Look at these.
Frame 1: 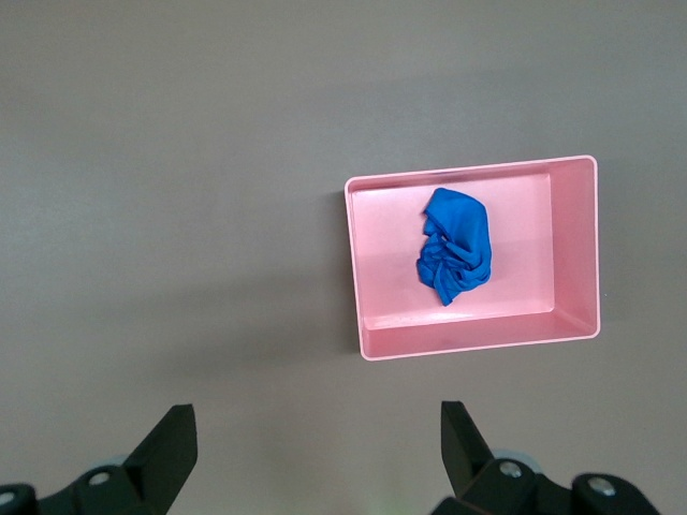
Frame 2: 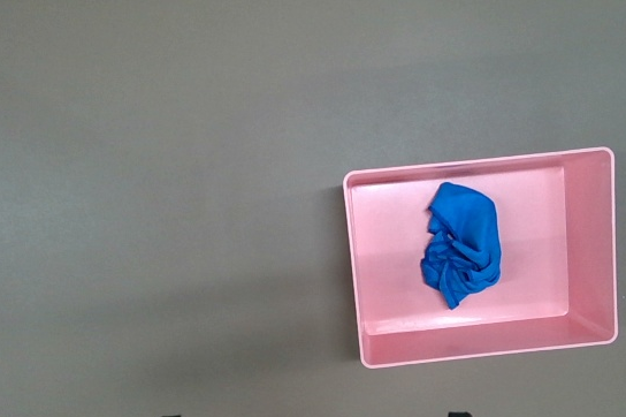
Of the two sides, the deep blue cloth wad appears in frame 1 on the right.
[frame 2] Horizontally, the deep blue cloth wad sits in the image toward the right.
